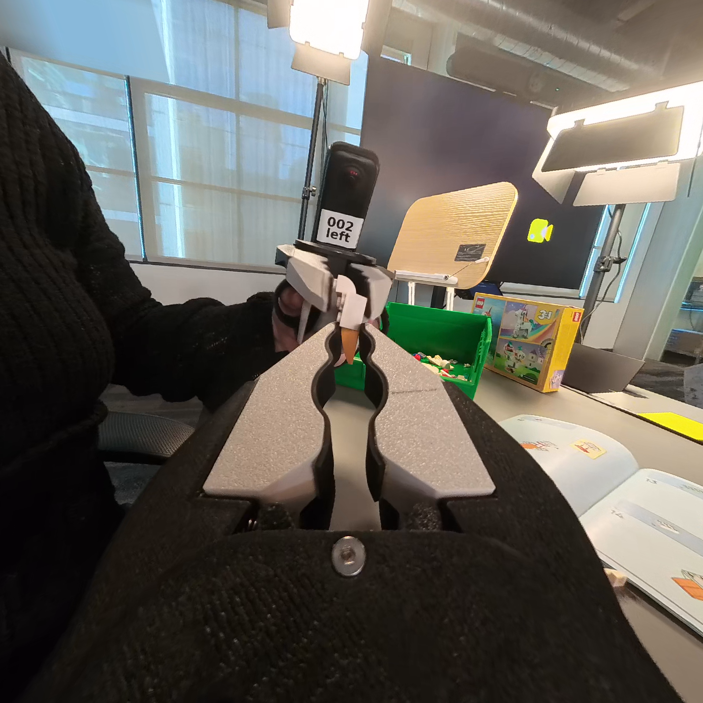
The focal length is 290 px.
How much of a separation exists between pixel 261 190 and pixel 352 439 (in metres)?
2.980

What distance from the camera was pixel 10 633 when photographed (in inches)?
6.34

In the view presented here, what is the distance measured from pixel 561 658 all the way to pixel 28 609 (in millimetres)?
276

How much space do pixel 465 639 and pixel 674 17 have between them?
440.9 centimetres

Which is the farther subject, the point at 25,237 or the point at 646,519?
the point at 646,519

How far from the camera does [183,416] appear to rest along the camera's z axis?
5.323 ft

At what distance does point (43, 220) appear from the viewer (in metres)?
0.223

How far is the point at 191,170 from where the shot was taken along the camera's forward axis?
8.285ft

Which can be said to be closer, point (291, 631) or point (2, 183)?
point (291, 631)

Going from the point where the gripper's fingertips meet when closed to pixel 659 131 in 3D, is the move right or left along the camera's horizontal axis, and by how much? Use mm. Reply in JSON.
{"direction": "right", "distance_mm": 459}

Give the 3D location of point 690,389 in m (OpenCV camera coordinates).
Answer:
(2.096, 0.237, 1.824)

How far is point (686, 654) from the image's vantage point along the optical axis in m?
0.147

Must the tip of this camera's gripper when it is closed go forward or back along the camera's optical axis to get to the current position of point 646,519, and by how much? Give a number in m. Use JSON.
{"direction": "forward", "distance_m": 0.073}

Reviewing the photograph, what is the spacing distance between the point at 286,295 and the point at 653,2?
4.128 metres

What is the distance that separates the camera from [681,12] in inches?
91.83

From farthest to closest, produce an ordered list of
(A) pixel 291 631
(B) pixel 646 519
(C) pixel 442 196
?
(C) pixel 442 196
(B) pixel 646 519
(A) pixel 291 631

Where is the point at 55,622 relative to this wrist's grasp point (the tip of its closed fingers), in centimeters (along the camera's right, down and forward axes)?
(-18.3, 18.1, 2.9)

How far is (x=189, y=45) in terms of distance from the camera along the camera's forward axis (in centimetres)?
228.0

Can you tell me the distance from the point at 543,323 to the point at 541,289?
13.450 feet

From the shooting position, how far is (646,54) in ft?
8.142

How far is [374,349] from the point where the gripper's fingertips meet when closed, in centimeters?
4.5

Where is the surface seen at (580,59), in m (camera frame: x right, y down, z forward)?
(1.899, -2.414, 2.442)

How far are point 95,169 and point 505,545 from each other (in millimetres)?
3444

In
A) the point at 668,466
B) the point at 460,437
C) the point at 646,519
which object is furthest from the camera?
the point at 668,466

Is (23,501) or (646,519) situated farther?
(646,519)

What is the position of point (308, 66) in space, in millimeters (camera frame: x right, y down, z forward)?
(-130, -850, 881)

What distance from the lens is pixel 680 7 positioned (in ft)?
7.608
